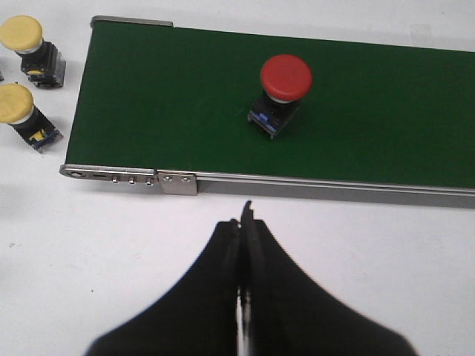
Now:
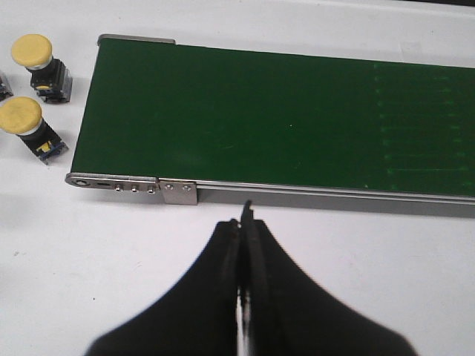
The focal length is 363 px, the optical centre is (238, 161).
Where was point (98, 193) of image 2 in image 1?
[94, 184]
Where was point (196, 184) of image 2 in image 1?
[195, 176]
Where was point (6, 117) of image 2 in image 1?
out of view
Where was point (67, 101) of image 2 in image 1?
[61, 86]
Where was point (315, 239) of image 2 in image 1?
[317, 231]
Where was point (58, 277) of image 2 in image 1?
[55, 269]
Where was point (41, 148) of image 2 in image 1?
[34, 137]
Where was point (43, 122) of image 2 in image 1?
[35, 109]
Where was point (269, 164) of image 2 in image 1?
[271, 155]
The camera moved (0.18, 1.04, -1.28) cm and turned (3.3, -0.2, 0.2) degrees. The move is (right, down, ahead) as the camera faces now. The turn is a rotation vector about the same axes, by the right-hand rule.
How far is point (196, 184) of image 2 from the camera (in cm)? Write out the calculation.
Match in image 1: (195, 176)
Lens distortion: small
With the camera's turn undone = (195, 176) rotated by (-3.3, 0.2, -0.2) degrees = (196, 197)
Parallax in y = 197 − 184 = 13 px
Pixels from centre = 197 − 161 = 36 px
Depth = (focal length × move down − pixels from centre × move ahead) ÷ parallax = (363 × 1.04 − 36 × (-1.28)) ÷ 13 = (377.52 − (-46.08)) ÷ 13 = 423.6 ÷ 13 = 32.6 cm
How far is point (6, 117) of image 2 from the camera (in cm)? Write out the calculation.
Match in image 1: out of view, so can't triangulate
Estimated depth ≈ 33.0 cm
